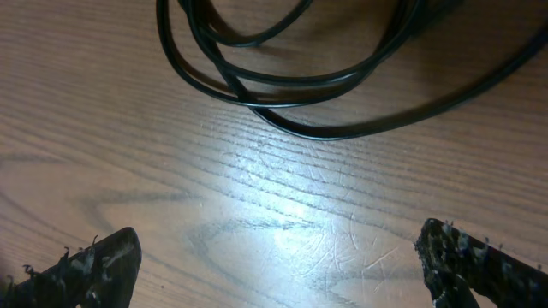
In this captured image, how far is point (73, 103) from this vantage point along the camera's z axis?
199 millimetres

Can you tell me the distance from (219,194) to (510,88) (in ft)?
0.563

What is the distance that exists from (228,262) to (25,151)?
0.626 ft

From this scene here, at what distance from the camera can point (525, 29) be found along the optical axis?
0.123 meters

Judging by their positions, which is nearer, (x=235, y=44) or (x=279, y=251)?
(x=235, y=44)

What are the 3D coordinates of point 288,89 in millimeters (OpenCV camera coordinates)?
(10, -36, 157)

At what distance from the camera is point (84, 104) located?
0.647 feet

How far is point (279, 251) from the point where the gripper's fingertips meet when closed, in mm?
102

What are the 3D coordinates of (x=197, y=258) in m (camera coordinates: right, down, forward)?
(-0.057, 0.082, 0.213)

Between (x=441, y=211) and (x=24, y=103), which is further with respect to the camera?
(x=24, y=103)

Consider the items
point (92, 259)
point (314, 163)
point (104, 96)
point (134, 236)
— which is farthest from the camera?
point (104, 96)

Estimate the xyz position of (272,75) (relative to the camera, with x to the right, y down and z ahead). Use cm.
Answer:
(0.1, -4.2, 15.2)

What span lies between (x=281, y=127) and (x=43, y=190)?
8.62 inches

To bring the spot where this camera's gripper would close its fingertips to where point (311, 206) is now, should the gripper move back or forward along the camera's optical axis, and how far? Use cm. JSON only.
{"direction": "forward", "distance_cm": 8.1}

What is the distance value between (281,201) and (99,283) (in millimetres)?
117

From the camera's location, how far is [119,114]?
0.192 m

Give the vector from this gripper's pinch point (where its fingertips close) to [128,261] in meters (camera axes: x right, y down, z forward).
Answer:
(-0.046, 0.001, -0.005)

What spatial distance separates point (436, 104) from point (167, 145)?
0.164 meters

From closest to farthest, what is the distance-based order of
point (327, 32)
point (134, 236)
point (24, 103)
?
point (134, 236) → point (327, 32) → point (24, 103)

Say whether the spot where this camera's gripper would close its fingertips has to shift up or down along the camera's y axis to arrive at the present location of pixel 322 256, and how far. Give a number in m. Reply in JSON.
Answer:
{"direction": "down", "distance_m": 0.034}

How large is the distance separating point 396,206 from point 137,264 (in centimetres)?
13.7

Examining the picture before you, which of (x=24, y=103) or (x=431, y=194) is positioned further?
(x=24, y=103)

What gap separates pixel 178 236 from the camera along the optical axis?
0.692 ft

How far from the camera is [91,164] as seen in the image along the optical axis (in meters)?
0.212

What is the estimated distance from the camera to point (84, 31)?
180mm

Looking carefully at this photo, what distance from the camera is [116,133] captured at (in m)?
0.197

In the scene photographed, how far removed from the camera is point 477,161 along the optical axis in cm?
14.4
